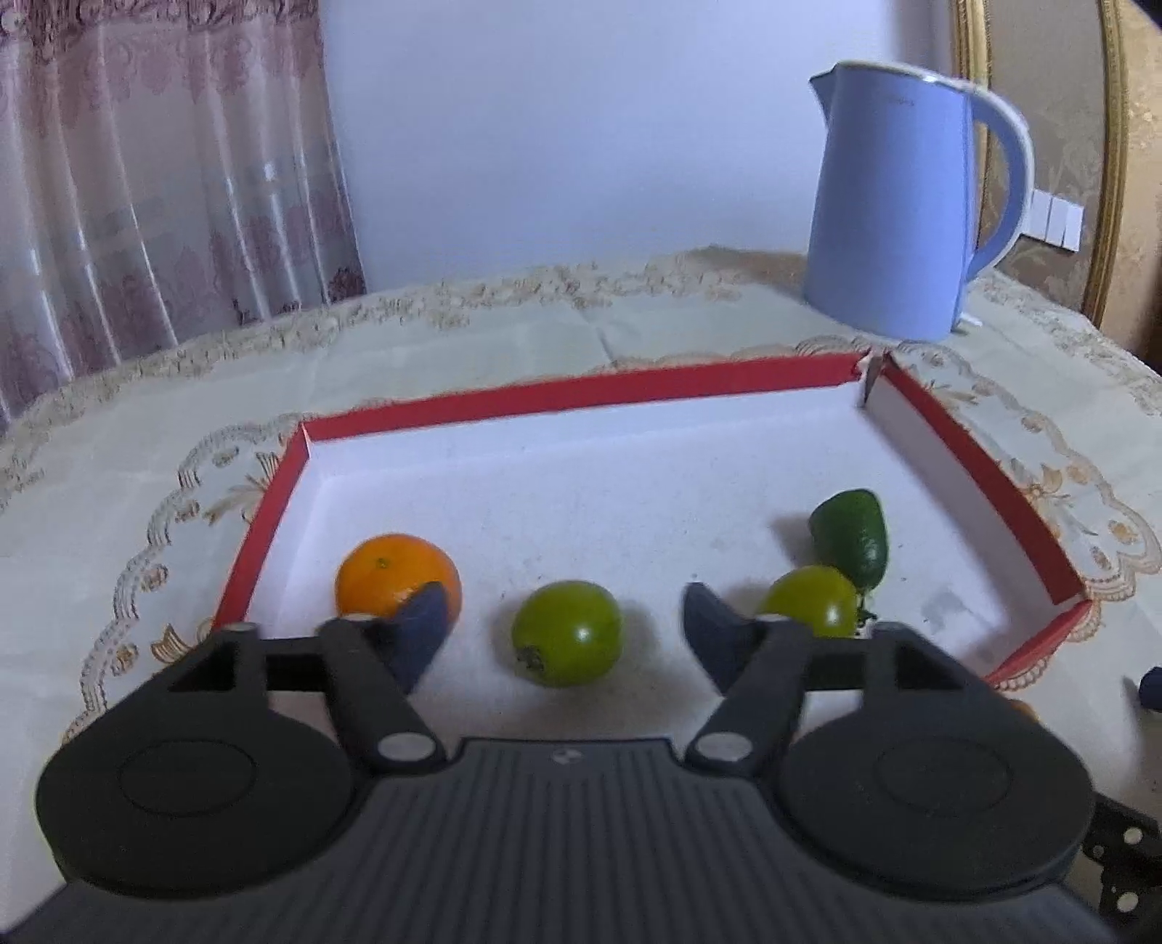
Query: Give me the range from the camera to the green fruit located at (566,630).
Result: 15.4 centimeters.
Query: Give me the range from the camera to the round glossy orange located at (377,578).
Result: 16.1 centimeters.
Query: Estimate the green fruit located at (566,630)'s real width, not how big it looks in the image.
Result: 3.4 centimeters.
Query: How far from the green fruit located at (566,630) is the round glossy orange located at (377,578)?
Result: 6.2 centimeters.
